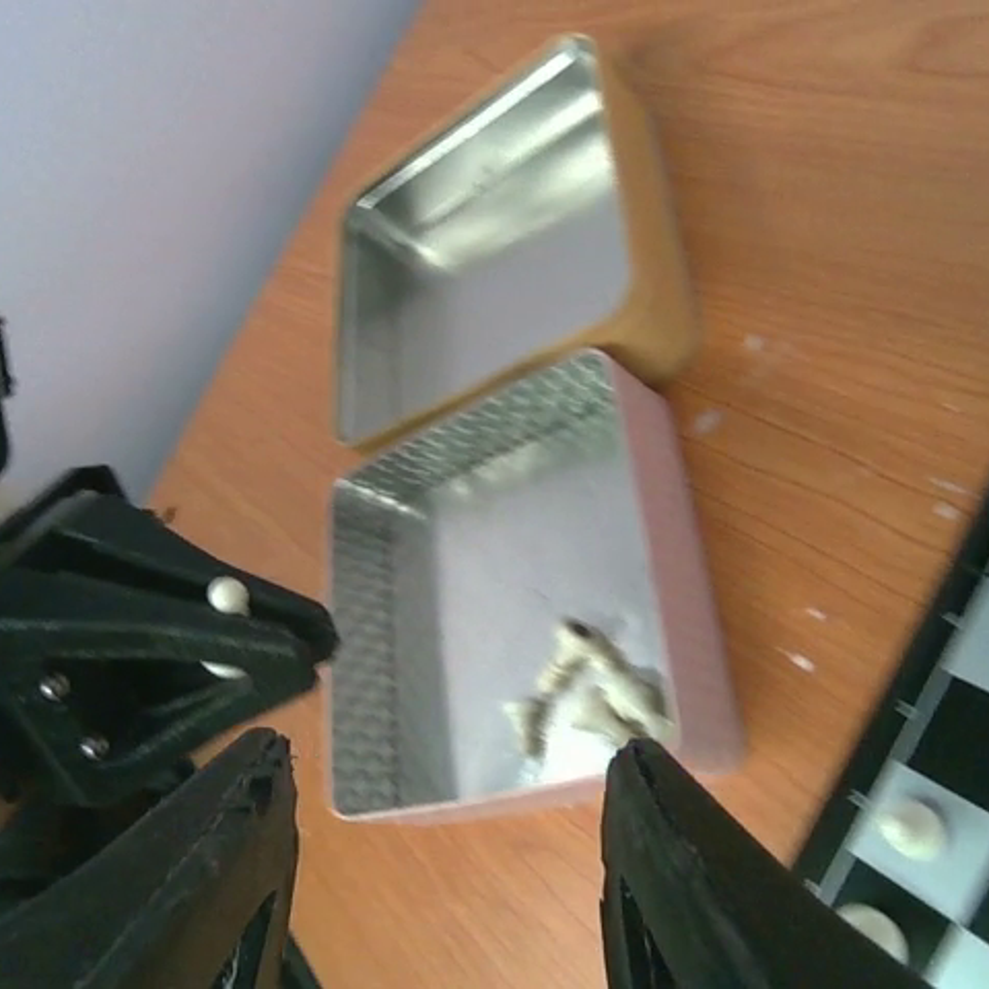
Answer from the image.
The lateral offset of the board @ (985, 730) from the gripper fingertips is 15.6 centimetres right.
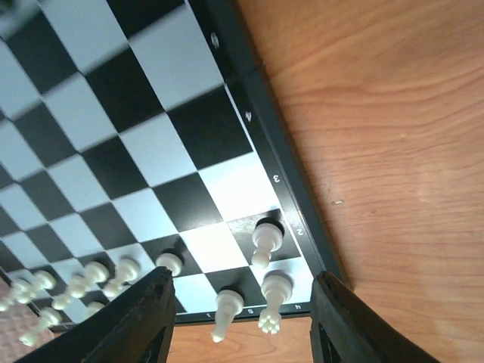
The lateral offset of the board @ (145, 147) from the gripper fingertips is 5.1 centimetres left.
